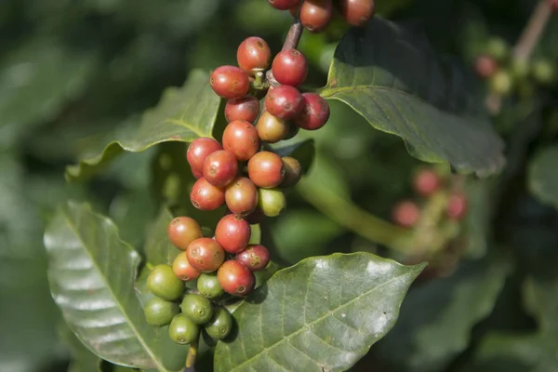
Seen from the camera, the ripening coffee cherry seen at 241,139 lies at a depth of 37.6 cm.
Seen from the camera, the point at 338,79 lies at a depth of 39.9 cm.
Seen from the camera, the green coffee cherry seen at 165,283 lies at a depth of 38.7 cm.
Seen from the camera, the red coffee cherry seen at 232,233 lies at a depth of 37.7 cm.
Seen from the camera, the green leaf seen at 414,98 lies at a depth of 43.9 cm.
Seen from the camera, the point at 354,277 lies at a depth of 37.1 cm.
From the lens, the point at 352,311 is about 37.0 cm away.
